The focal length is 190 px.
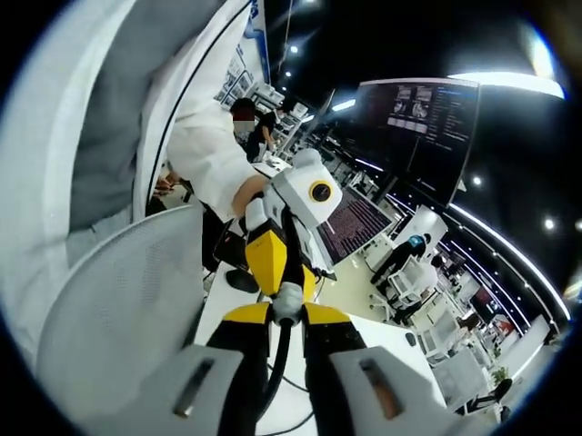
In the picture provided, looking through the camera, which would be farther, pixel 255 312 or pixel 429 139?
pixel 429 139

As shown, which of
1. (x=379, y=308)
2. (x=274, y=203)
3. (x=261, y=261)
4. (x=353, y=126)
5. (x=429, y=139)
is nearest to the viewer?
(x=261, y=261)

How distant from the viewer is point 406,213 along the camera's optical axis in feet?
17.492

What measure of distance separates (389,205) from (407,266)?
356.2 centimetres

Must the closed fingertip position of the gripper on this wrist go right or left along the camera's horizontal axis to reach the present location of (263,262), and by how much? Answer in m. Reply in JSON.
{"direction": "left", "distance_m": 0.023}

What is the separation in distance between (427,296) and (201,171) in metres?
3.737

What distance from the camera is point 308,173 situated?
214 millimetres

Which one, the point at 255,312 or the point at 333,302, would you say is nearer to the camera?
the point at 255,312

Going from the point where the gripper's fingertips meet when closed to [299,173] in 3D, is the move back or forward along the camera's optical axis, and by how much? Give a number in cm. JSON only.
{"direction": "forward", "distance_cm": 8.9}

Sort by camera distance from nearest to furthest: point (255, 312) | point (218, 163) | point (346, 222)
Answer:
point (255, 312), point (218, 163), point (346, 222)

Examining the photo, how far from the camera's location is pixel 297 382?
12.69 inches

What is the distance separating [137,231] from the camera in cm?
16.4

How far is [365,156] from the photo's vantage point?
0.654m

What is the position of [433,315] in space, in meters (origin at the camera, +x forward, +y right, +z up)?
(3.174, 3.360, -2.275)

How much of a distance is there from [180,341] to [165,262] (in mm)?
172

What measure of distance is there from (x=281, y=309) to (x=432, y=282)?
3058mm

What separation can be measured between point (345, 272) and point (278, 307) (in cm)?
326.2

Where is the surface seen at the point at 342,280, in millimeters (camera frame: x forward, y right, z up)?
(2781, 790, -936)

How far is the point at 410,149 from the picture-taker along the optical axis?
17.75 inches

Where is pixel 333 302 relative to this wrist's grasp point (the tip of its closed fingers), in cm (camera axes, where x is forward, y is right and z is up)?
(203.1, 51.4, -96.1)

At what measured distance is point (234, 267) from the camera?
0.547 meters

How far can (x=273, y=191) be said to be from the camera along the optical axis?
0.704ft

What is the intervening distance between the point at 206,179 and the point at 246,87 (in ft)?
12.167

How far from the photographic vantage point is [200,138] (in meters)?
0.250

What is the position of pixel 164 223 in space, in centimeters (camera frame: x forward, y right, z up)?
(21.2, -16.6, -0.6)

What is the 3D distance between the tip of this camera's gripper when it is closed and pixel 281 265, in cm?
3.2

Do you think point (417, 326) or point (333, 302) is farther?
point (417, 326)
